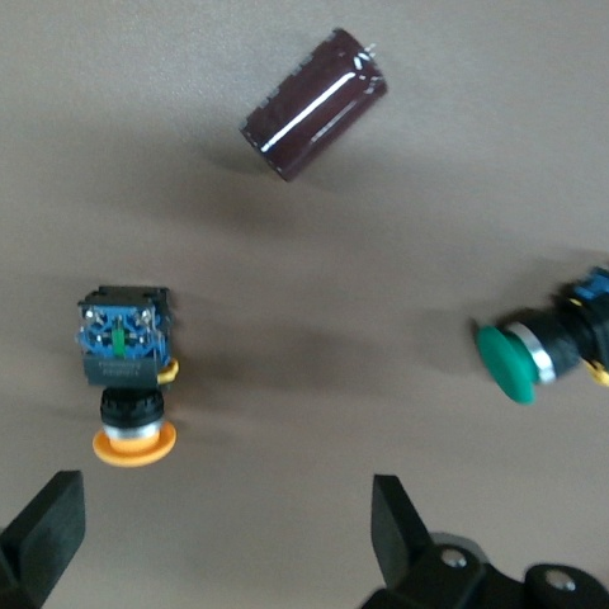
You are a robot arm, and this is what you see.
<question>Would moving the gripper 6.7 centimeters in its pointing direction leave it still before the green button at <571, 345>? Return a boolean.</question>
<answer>False</answer>
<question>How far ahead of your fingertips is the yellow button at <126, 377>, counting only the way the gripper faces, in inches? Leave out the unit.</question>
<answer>2.2</answer>
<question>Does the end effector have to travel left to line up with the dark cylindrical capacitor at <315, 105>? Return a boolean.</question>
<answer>False</answer>
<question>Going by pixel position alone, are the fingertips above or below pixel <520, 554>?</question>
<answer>Above</answer>
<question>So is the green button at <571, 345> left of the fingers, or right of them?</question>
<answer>right</answer>
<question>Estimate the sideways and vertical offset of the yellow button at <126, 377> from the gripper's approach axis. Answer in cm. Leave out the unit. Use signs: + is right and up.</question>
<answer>(-4.9, 2.3)</answer>
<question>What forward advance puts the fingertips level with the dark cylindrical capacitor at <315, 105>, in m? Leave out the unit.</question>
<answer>0.029</answer>
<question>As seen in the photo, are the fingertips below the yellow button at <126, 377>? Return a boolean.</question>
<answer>True</answer>
